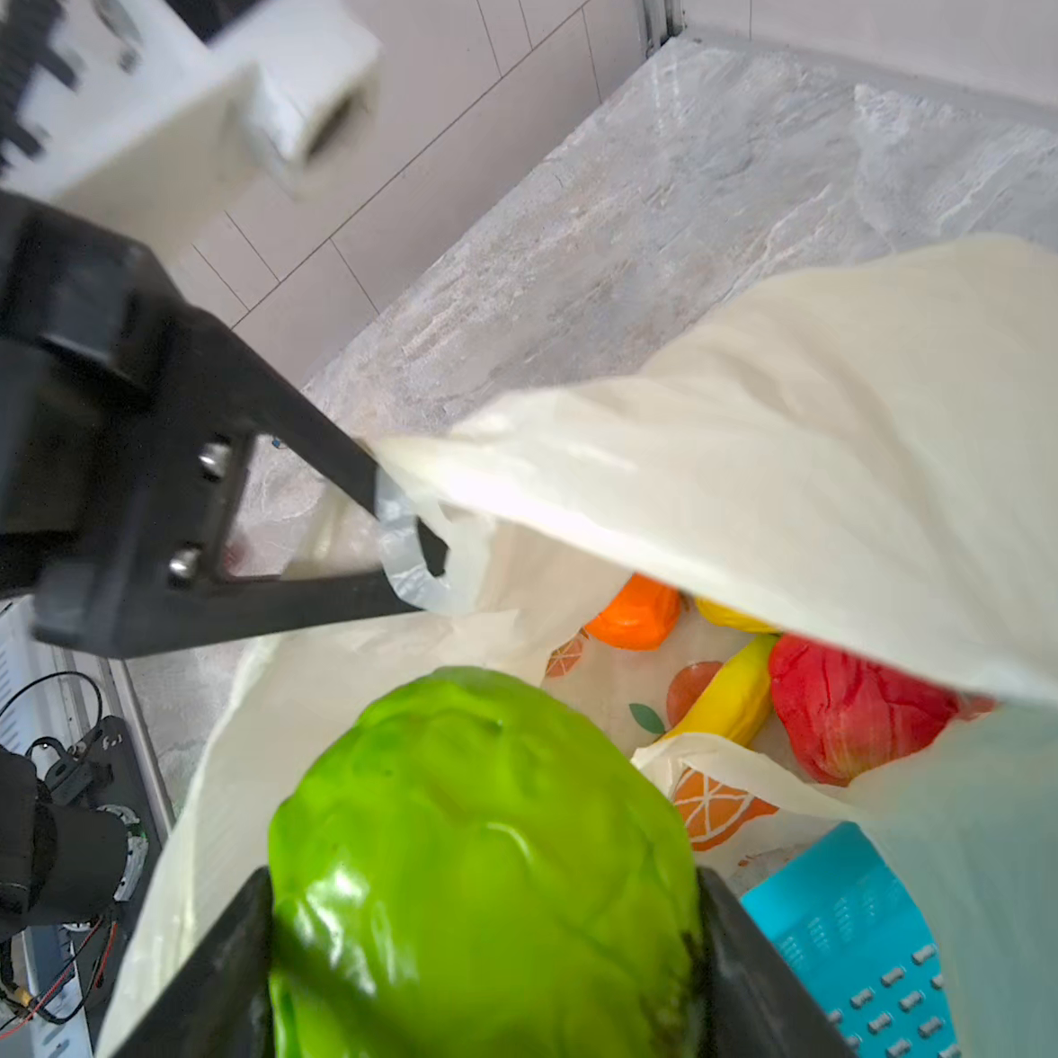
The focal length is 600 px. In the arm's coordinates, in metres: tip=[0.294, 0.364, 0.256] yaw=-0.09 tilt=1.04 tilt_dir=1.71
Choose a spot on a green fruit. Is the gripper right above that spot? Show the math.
Green fruit: pixel (484, 872)
Going straight down, the gripper lands at: (489, 898)
Error right in the picture ≈ 0.010 m
Error up in the picture ≈ 0.002 m
Picture right, in the arm's axes = (cos(yaw), sin(yaw)) = (cos(-0.09), sin(-0.09)) = (0.996, -0.090)
Picture up, in the arm's axes = (-sin(yaw), cos(yaw)) = (0.090, 0.996)
Move = error right × picture right + error up × picture up = 0.010 × (0.996, -0.090) + 0.002 × (0.090, 0.996) = (0.010, 0.001) m
New position = tip + move = (0.294, 0.364) + (0.010, 0.001) = (0.304, 0.365) m
Distance to move = √(0.010² + 0.001²) = 0.010 m
Lined up (within 0.02 m)? 0.010 < 0.02, so yes
